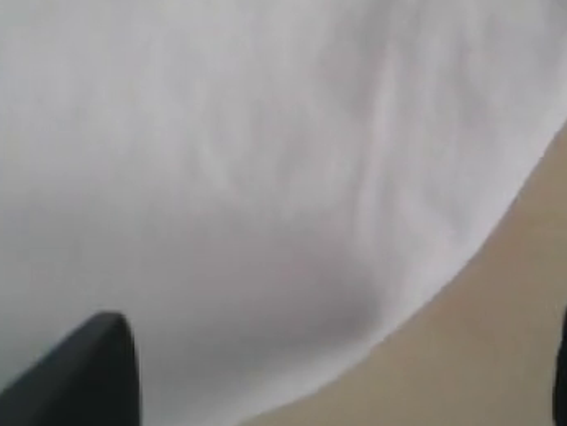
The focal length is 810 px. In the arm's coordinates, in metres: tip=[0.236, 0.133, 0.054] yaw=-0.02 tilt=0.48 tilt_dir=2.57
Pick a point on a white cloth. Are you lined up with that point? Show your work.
White cloth: at (210, 64)
Spot straight below the gripper: (431, 302)
Error right in the picture ~ -0.050 m
Error up in the picture ~ 0.045 m
Picture right, in the arm's axes = (cos(yaw), sin(yaw)) = (cos(-0.02), sin(-0.02)) = (1.000, -0.020)
Picture up, in the arm's axes = (-sin(yaw), cos(yaw)) = (0.020, 1.000)
Move = error right * picture right + error up * picture up = -0.050 * (1.000, -0.020) + 0.045 * (0.020, 1.000) = (-0.049, 0.046) m
Target = tip + move = (0.236, 0.133) + (-0.049, 0.046) = (0.187, 0.179) m
Distance to move = sqrt((-0.049)**2 + 0.046**2) = 0.067 m
Lined up (within 0.02 m)? 0.067 >= 0.02, so no
